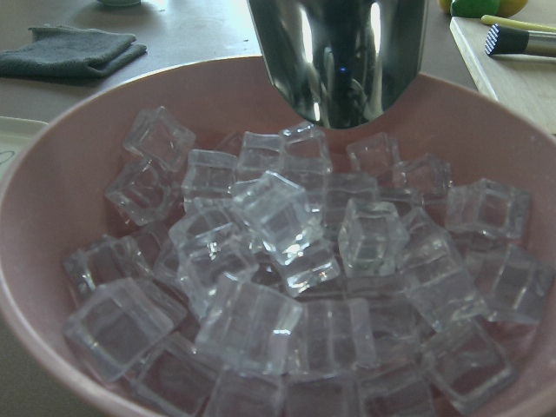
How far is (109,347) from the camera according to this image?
0.116 meters

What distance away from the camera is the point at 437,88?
0.201m

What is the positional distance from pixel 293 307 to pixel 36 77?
430 millimetres

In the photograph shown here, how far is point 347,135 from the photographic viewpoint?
0.222 meters

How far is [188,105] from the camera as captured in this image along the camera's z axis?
0.704 ft

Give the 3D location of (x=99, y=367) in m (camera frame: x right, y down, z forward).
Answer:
(-0.050, 0.044, 0.114)

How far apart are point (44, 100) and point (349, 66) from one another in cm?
32.8

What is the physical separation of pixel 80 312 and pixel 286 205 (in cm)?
8.2

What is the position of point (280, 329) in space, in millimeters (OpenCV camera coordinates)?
(1, 37, 127)

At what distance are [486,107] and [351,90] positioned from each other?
6.3 centimetres

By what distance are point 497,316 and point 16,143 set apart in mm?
351

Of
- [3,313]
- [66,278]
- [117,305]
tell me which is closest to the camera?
[3,313]

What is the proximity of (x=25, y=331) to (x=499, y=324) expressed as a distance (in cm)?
14.0

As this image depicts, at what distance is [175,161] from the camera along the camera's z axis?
201mm

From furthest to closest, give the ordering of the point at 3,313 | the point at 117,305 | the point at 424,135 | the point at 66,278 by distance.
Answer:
1. the point at 424,135
2. the point at 66,278
3. the point at 117,305
4. the point at 3,313

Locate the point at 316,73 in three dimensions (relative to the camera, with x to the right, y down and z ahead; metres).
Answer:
(0.018, -0.065, 0.191)

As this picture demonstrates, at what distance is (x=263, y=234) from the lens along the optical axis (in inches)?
6.25

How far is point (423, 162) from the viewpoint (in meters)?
0.202

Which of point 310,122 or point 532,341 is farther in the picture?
point 310,122

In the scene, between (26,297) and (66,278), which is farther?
(66,278)

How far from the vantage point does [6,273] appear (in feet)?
0.374

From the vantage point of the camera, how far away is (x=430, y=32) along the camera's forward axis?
567mm

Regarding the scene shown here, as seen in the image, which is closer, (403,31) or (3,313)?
(3,313)
